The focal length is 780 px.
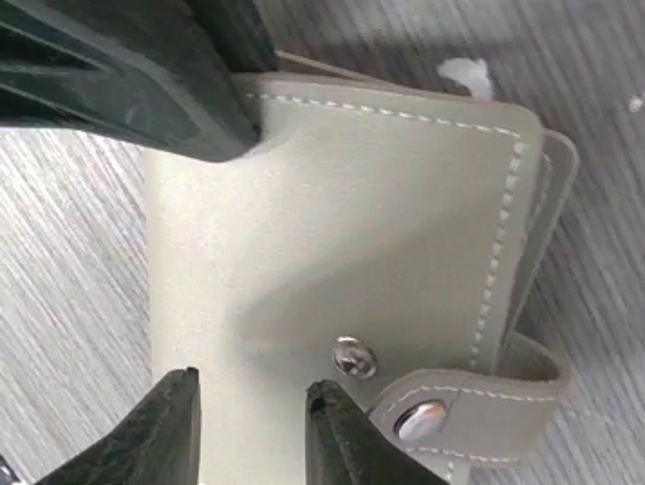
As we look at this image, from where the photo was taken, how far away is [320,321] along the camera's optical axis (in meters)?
0.148

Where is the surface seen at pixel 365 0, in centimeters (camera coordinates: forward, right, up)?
(13.9, 0.7, 4.1)

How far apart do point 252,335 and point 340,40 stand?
0.059 meters

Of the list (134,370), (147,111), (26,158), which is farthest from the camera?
(134,370)

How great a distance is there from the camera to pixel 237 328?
157 mm

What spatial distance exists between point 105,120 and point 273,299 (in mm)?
49

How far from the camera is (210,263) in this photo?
0.501 feet

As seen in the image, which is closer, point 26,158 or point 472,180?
point 472,180

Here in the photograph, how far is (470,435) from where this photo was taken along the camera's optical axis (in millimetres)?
142

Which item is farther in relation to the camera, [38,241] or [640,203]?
[38,241]

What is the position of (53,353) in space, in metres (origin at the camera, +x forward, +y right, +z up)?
(0.214, -0.076, -0.031)

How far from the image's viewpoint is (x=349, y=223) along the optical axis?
0.448 feet

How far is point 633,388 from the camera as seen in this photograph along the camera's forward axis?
0.503 feet

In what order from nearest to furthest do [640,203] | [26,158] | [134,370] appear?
1. [640,203]
2. [26,158]
3. [134,370]

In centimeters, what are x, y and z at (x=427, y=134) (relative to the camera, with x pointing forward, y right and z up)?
(12.4, 1.6, 1.6)

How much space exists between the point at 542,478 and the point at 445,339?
5.4 cm

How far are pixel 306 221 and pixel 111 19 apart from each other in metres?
0.064

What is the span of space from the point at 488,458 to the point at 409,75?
72 millimetres

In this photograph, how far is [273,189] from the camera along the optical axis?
140 millimetres

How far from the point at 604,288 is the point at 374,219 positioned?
0.046 meters

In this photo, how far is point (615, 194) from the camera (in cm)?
13.9

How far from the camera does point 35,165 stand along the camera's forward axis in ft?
0.608

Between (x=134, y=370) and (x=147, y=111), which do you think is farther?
(x=134, y=370)
